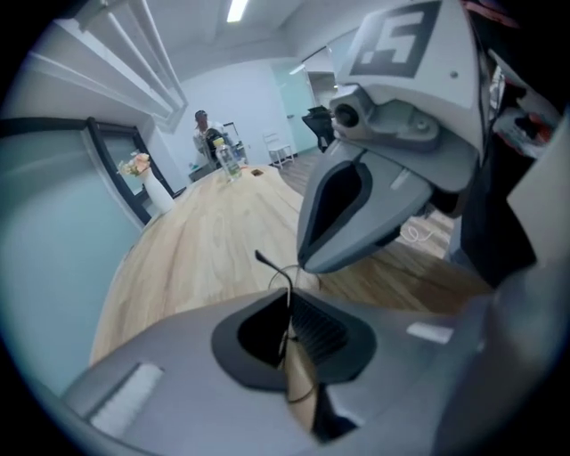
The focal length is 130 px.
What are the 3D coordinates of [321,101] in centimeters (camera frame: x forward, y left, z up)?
(269.9, -88.2, 321.4)

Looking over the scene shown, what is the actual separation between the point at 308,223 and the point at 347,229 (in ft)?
0.126

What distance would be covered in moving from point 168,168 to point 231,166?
71.05 inches

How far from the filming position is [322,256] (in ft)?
0.352

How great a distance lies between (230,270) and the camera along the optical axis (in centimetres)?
17.8

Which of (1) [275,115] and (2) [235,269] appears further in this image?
(1) [275,115]

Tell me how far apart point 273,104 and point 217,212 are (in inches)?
134.97

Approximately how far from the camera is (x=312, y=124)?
5.440 feet

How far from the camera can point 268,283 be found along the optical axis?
0.482ft

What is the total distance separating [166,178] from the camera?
58.51 inches

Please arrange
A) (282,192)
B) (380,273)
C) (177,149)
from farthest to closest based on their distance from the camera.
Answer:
(177,149)
(282,192)
(380,273)

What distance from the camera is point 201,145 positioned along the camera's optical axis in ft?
4.867

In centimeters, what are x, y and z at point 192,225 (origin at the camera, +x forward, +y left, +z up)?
(32.8, 26.1, -0.3)

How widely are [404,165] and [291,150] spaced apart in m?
3.442

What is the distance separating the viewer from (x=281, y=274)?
0.152 m

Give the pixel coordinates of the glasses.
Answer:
(289, 290)

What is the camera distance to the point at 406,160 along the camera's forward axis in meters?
0.065

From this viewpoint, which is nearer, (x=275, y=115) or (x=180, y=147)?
(x=180, y=147)
